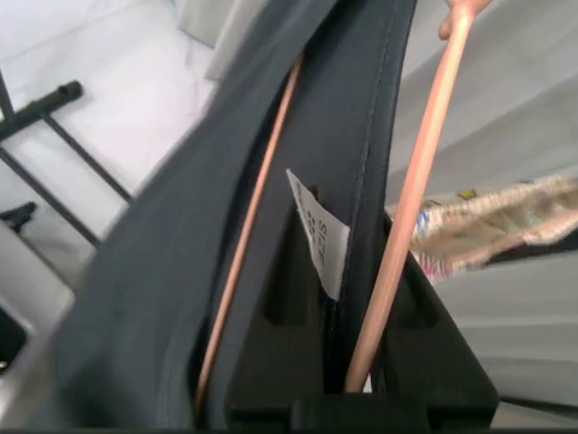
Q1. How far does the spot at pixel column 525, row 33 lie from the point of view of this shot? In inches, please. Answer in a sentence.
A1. From where the picture was taken, the spot at pixel column 525, row 33 is about 26.4 inches away.

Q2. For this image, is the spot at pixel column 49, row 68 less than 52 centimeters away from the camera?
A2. No.

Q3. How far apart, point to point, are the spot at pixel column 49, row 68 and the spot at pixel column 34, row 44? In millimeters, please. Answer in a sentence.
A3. The distance from the spot at pixel column 49, row 68 to the spot at pixel column 34, row 44 is 77 millimeters.

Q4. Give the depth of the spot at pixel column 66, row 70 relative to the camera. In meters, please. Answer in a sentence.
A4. The camera sees the spot at pixel column 66, row 70 at a depth of 1.102 meters.

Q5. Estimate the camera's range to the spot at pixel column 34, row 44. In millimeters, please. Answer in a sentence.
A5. The distance between the lens and the spot at pixel column 34, row 44 is 1078 millimeters.

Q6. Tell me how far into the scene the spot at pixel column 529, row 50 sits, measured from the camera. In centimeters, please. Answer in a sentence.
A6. The spot at pixel column 529, row 50 is at a depth of 68.4 centimeters.

